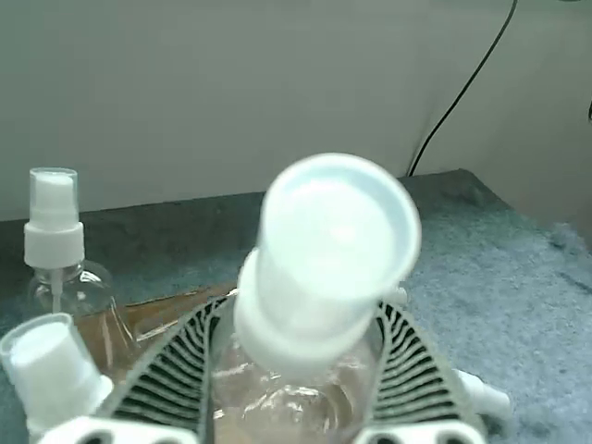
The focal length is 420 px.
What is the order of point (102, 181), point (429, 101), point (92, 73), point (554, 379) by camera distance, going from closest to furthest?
point (554, 379) → point (92, 73) → point (102, 181) → point (429, 101)

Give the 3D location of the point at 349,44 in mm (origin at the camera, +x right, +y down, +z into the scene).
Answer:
(42, -175, 413)

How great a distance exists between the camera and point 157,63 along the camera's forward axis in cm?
35.8

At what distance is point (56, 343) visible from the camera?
0.110 meters

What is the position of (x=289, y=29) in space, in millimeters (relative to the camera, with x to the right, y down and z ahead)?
(-16, -177, 384)

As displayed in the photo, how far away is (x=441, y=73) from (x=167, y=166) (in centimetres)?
31.5

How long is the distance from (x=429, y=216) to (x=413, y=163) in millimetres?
95

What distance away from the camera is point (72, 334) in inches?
4.57

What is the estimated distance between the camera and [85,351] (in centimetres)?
12.1

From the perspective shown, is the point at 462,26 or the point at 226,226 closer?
the point at 226,226

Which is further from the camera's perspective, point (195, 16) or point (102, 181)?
point (102, 181)

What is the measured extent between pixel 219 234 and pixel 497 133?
0.392m

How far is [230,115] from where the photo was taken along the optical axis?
405mm

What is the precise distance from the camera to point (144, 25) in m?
0.340

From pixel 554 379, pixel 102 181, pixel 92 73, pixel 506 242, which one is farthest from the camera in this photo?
pixel 506 242

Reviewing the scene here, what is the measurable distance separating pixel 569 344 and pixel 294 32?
35.1 cm

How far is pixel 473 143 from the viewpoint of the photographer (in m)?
0.547

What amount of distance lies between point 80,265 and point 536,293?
0.357 m

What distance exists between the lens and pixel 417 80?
1.520ft

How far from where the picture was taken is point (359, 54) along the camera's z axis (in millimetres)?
422

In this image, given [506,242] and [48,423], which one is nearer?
[48,423]

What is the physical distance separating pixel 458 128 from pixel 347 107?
164mm

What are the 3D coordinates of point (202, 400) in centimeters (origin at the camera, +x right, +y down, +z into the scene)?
(-2.1, 3.6, 8.5)
